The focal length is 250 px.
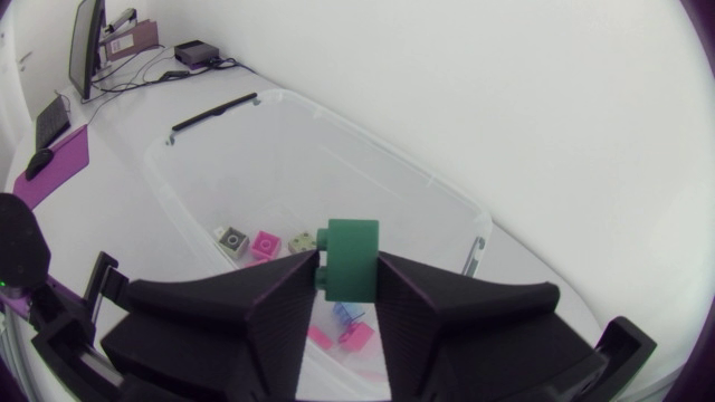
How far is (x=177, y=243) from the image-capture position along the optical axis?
0.990 feet

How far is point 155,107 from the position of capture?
0.519 m

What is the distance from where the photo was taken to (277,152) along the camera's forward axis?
12.96 inches

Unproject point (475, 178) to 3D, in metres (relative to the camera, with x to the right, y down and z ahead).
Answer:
(0.250, -0.020, 0.454)

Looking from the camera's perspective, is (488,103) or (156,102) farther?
(156,102)

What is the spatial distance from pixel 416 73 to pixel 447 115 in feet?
0.323

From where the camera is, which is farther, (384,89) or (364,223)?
(384,89)

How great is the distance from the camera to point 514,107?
0.341 meters

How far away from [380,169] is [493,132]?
27.0 centimetres

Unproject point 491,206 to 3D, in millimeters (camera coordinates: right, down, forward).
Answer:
(290, 36, 456)

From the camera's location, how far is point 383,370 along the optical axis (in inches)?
9.63

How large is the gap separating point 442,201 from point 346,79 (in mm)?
410

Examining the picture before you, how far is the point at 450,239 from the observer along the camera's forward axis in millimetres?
237

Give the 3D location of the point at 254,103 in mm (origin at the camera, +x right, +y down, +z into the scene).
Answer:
(-105, -96, 262)

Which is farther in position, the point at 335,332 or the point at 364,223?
the point at 335,332

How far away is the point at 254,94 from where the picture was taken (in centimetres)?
26.0

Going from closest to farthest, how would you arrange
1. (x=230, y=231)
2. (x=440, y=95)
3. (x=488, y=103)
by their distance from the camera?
1. (x=230, y=231)
2. (x=488, y=103)
3. (x=440, y=95)

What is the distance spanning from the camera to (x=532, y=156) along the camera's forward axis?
0.356 metres

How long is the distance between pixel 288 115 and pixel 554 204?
0.477 meters

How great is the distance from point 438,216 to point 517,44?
0.311 meters

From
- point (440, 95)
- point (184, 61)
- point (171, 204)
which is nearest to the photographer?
point (171, 204)

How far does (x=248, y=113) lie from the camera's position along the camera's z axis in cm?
26.3

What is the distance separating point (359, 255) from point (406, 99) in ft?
1.439
